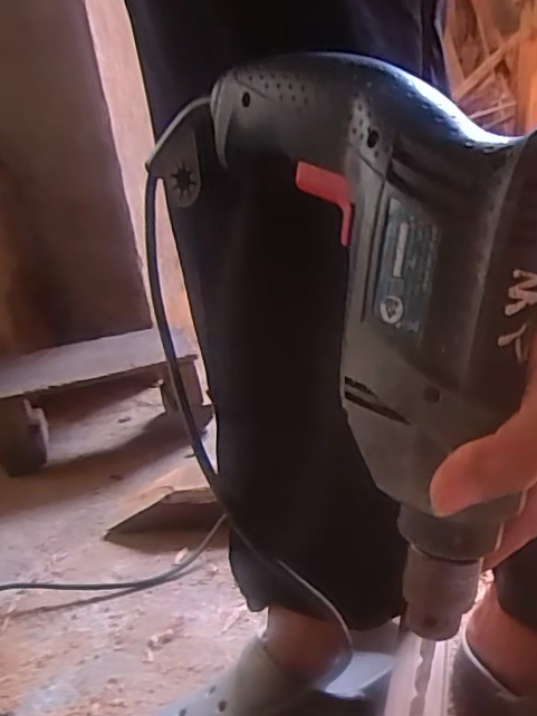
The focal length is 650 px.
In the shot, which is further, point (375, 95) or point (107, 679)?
point (107, 679)

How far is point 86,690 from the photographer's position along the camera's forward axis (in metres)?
0.558

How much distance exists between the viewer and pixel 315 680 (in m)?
0.413

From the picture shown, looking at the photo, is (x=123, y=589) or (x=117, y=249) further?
(x=117, y=249)

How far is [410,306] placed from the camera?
236 millimetres

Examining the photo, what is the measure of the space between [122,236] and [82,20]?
31.2 cm

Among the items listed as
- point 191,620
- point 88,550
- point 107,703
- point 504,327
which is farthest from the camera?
point 88,550

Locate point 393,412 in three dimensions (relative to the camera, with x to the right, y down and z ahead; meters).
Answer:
(0.048, 0.021, 0.246)

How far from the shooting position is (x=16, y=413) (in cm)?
101.9

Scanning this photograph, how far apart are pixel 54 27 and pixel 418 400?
3.307 feet

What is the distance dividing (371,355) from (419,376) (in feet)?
0.077

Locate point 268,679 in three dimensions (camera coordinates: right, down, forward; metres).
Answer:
(0.000, 0.221, 0.420)

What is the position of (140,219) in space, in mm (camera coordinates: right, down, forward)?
(-216, -231, 1161)

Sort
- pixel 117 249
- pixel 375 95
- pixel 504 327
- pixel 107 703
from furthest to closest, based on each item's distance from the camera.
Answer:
pixel 117 249 > pixel 107 703 > pixel 375 95 > pixel 504 327

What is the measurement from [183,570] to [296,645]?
1.007 ft

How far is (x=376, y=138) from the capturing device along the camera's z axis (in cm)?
25.1

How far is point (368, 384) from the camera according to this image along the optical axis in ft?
0.836

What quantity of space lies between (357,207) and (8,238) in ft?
3.350

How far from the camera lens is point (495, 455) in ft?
0.716

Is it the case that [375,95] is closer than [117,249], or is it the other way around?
[375,95]

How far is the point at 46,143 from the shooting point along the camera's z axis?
120.9cm

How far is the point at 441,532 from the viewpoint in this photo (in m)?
0.250

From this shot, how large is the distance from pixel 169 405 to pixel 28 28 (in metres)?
0.595
